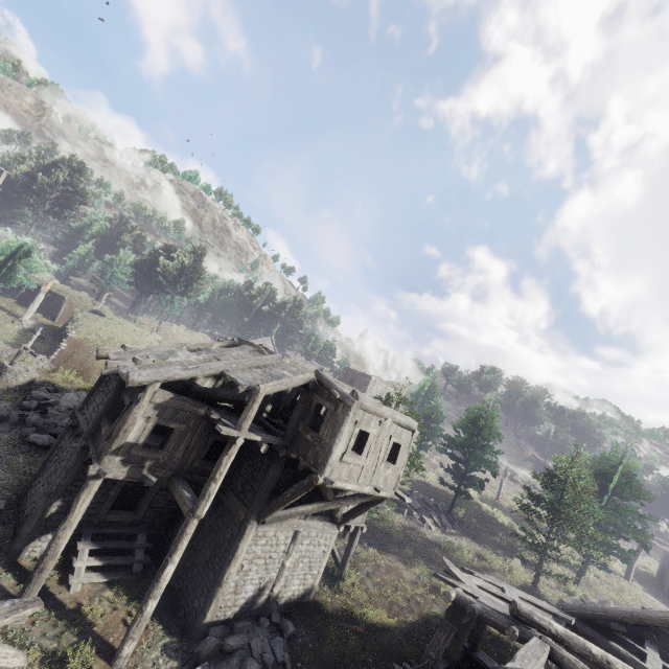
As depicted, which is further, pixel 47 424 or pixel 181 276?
pixel 181 276

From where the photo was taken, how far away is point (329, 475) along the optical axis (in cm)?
1150

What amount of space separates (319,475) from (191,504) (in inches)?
170

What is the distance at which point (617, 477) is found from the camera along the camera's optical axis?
1050 inches

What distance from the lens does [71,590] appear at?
11523 mm

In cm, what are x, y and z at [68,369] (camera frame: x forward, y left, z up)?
(2486, 1977, -260)

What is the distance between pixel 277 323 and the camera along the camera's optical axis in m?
68.2

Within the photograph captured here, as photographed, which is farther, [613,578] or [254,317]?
[254,317]

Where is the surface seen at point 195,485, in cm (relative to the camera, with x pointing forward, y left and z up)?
(1293, 535, -584)

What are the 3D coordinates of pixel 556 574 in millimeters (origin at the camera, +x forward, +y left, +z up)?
(20859, -13852, -14960)

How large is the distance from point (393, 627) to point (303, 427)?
10.1 meters

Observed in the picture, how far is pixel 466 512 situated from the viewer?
3300cm

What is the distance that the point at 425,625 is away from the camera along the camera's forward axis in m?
15.2

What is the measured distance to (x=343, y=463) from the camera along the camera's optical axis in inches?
468

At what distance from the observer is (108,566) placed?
13.1 m

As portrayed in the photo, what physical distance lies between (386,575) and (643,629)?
10.7 metres

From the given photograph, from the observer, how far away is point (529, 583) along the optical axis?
22.4 m

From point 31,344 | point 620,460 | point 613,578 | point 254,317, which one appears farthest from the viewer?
point 254,317

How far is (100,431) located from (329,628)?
11766 millimetres

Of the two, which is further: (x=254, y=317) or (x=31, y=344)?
(x=254, y=317)

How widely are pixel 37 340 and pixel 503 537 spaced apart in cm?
4378

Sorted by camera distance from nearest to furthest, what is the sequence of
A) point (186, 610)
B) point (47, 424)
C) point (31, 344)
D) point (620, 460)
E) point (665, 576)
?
1. point (186, 610)
2. point (47, 424)
3. point (31, 344)
4. point (620, 460)
5. point (665, 576)

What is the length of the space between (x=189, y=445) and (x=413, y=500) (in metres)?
22.0
